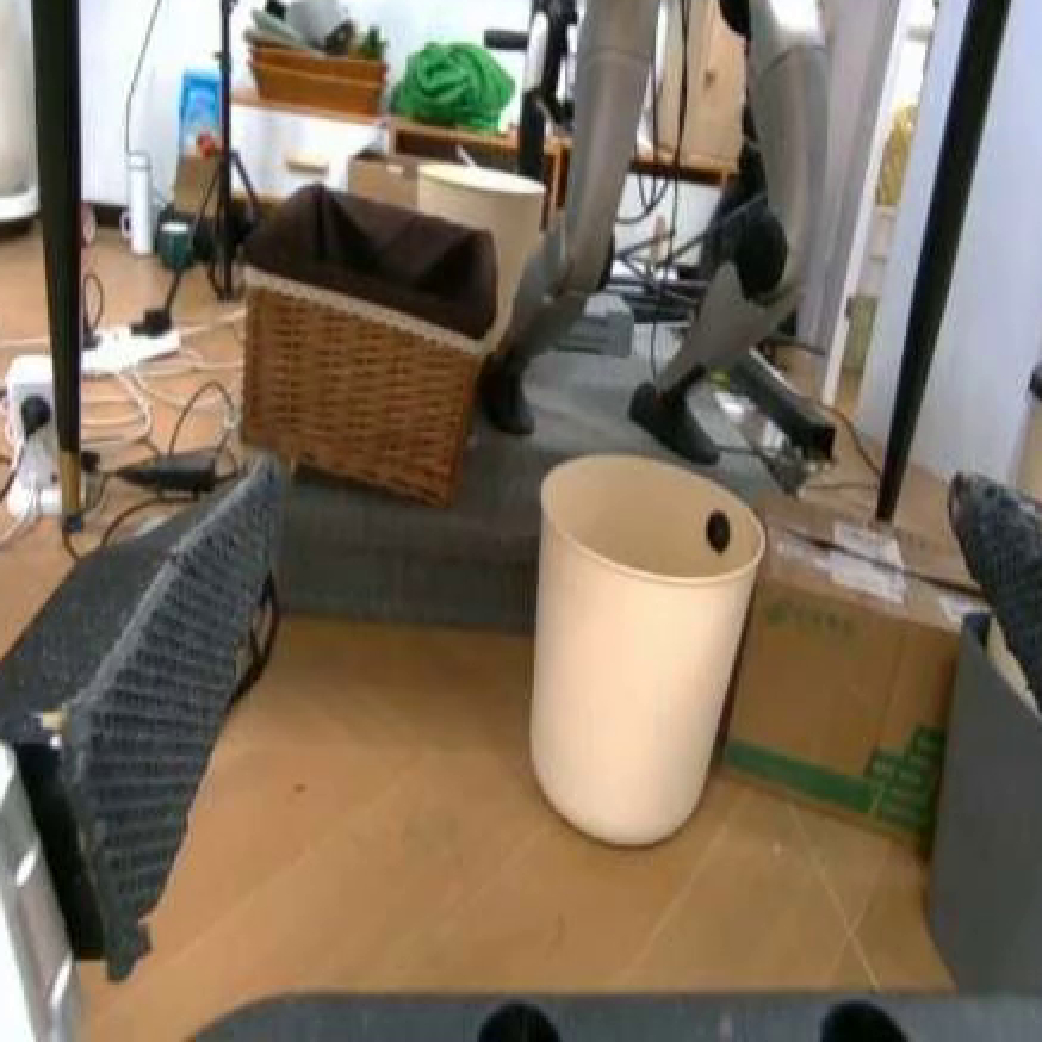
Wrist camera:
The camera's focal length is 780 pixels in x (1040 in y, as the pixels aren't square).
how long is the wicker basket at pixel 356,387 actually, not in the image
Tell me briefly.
Roughly 11.4 in.
